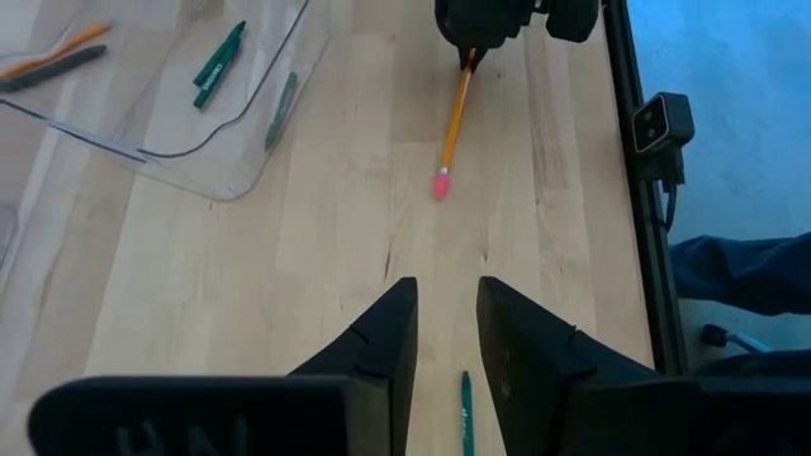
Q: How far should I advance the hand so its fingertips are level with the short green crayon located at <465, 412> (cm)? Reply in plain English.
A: The forward distance from the fingertips along the tool axis to the short green crayon located at <465, 412> is 16.4 cm.
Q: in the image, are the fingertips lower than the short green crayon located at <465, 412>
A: No.
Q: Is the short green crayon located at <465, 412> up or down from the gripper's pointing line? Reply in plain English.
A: In the tool frame, pointing straight at the short green crayon located at <465, 412> requires the gripper to move down.
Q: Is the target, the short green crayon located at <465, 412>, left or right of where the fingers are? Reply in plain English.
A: From the hand's current position, the short green crayon located at <465, 412> is to the right.
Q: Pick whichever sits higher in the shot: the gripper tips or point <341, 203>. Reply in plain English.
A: In the shot, point <341, 203> appears higher than the gripper tips.
